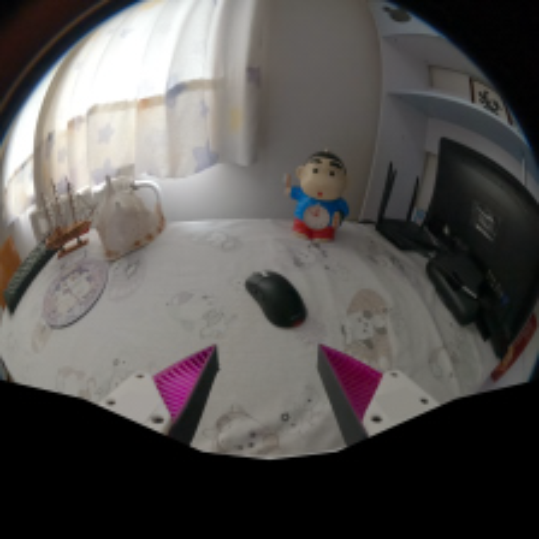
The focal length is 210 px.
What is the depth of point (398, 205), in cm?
80.6
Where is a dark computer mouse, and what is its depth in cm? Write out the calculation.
Position in the image: (282, 304)
Edges: (263, 308), (293, 288)
Size in the image = √((293 - 263)² + (308 - 288)²) = 36 px
Real size ≈ 5.8 cm
Depth = focal length × real size / size in the image = 210 × 5.8 / 36 = 33.8 cm
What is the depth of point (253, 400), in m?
0.223
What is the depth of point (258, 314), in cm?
33.5
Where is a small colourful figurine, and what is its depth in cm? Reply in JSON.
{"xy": [321, 208], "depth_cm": 47.0}
